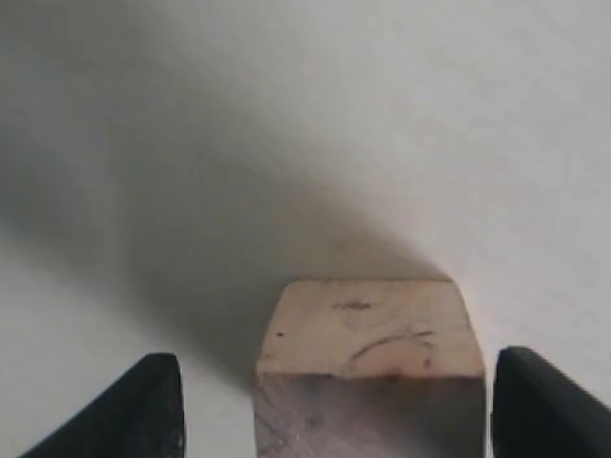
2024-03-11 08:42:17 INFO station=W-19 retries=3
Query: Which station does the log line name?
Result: The log line names station W-19.
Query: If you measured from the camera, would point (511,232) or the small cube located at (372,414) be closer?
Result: the small cube located at (372,414)
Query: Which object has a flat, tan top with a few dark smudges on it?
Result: It is a block that looks like wood.
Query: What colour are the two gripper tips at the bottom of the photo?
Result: The gripper tips are black.
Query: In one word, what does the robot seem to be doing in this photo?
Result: Grasping
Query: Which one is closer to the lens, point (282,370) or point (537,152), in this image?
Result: point (282,370)
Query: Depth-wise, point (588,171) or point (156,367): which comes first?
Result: point (156,367)
